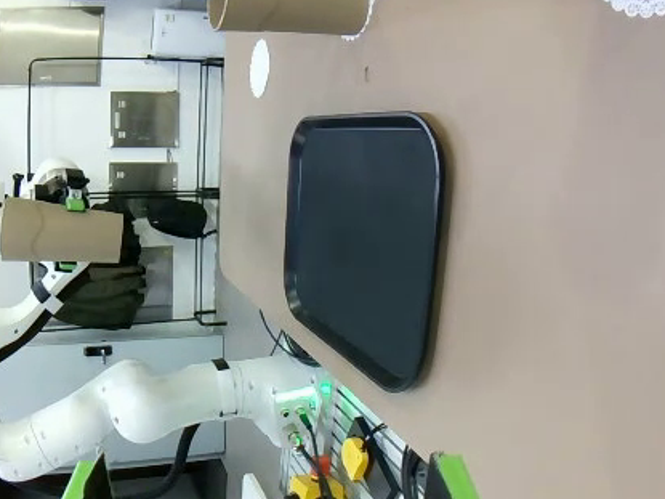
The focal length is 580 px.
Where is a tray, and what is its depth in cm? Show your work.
Location: (364, 236)
Edges: (357, 368), (370, 115)
Span in the image = sqrt((370 - 357)^2 + (368 - 115)^2) = 253 px
Real span: about 26.5 cm
Distance from the camera = focal length * real span / span in the image = 580 * 26.5 / 253 = 60.8 cm
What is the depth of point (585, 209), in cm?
32.2
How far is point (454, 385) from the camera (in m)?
0.469
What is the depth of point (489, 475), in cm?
42.6
